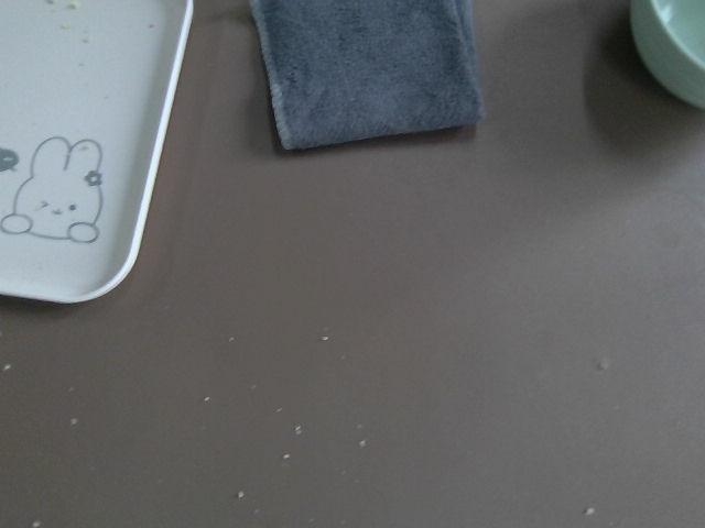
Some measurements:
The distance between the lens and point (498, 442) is 0.279 meters.
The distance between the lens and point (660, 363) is 0.286 meters.
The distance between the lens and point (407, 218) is 0.303 meters.
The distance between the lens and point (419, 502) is 0.273 meters.
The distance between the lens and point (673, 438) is 0.278 meters.
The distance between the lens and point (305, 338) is 0.290 meters.
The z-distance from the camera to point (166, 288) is 0.296 meters.
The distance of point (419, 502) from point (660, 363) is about 0.155 meters.
